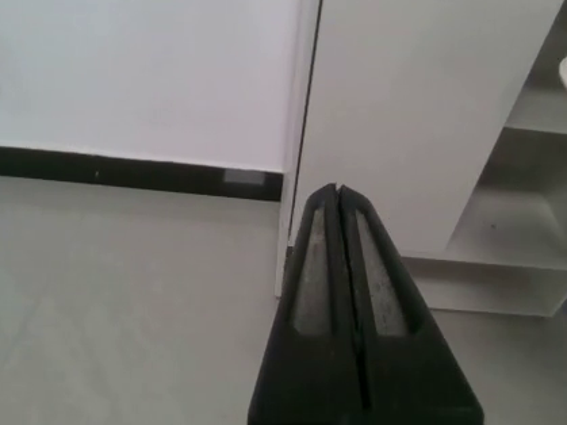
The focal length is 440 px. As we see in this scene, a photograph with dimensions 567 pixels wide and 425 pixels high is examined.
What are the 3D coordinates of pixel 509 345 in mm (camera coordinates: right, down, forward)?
(356, 210, 680)

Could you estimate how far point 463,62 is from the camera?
17.35 inches

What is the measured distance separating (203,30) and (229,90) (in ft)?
0.32

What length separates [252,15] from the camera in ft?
2.12

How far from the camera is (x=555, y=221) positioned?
2.230ft

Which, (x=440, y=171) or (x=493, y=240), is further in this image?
(x=493, y=240)

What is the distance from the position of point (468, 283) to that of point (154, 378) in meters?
0.52

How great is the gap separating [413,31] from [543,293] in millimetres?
527

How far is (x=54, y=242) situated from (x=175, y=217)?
19.2 centimetres

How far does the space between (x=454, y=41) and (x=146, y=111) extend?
1.652 feet

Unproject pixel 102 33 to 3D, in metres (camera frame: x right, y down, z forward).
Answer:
(-0.270, -0.267, 0.670)

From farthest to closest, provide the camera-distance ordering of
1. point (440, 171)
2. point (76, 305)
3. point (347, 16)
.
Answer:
point (76, 305) > point (440, 171) > point (347, 16)

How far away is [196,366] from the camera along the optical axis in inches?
23.57

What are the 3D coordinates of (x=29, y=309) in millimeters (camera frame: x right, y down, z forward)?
(-359, 136, 633)

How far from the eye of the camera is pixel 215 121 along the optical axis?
75.2cm

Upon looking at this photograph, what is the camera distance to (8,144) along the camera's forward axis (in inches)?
30.87

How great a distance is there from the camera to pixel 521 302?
0.72m

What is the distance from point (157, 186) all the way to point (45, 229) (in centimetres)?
19.6

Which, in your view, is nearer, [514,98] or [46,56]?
[514,98]

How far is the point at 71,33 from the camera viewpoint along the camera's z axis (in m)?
0.67

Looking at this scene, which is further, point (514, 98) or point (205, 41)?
point (205, 41)

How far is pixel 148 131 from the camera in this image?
76.5 cm

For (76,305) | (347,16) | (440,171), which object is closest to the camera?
(347,16)
